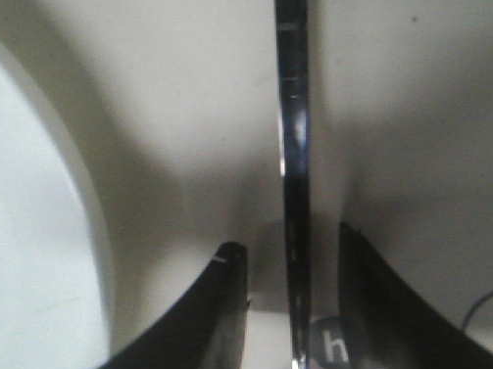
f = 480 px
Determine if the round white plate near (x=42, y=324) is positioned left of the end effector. yes
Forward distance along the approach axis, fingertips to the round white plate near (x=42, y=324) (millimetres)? 11
